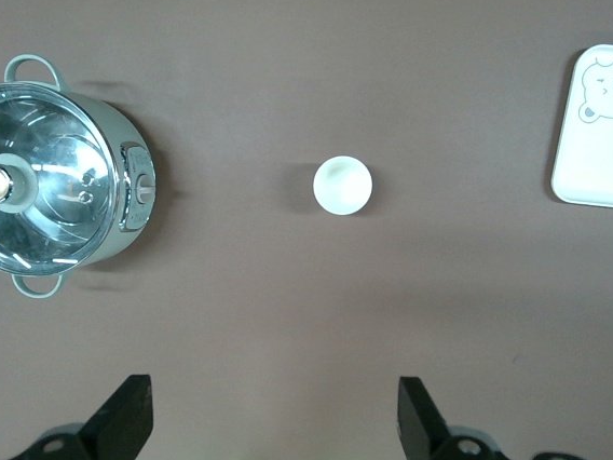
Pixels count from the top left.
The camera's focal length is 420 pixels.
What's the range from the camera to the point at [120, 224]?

55.0 cm, roughly.

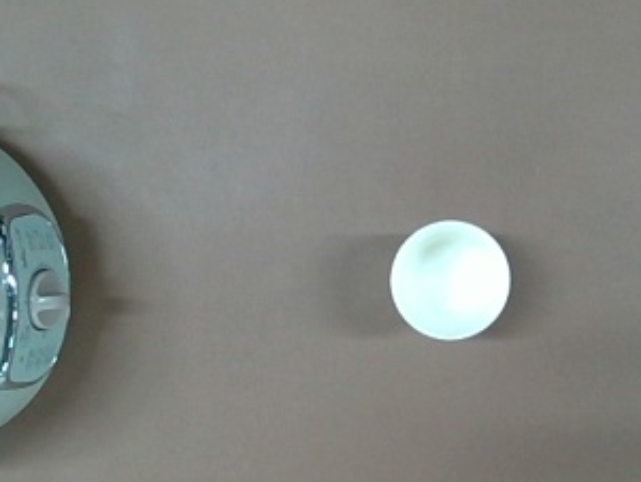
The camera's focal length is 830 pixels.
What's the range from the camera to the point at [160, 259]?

63.8 cm, roughly.

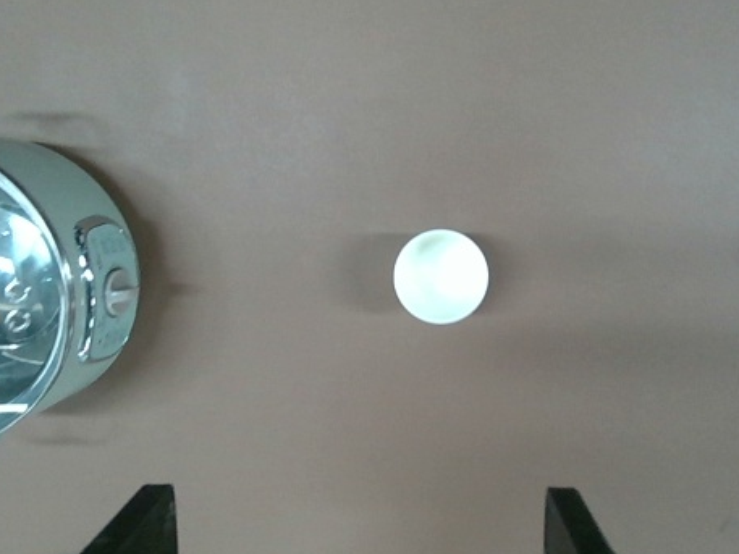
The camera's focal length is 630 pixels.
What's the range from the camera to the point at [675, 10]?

54.7 cm, roughly.

